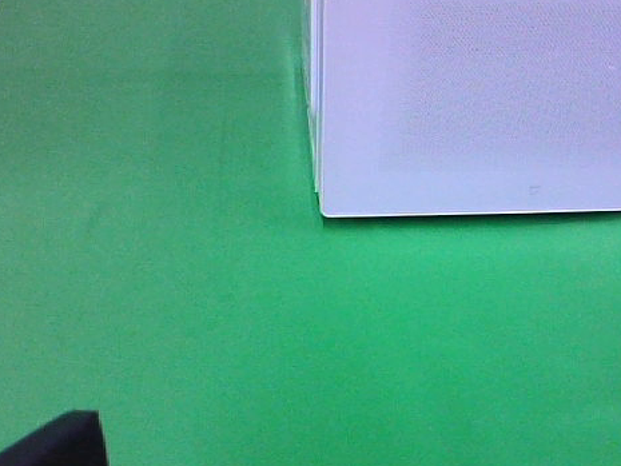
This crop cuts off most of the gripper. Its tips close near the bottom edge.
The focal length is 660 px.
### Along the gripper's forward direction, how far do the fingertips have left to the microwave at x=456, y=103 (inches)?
The forward offset of the microwave at x=456, y=103 from the gripper's fingertips along the gripper's pointing direction is 15.2 inches.

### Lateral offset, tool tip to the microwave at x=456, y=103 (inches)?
The side offset from the fingertips to the microwave at x=456, y=103 works out to 2.5 inches to the right.

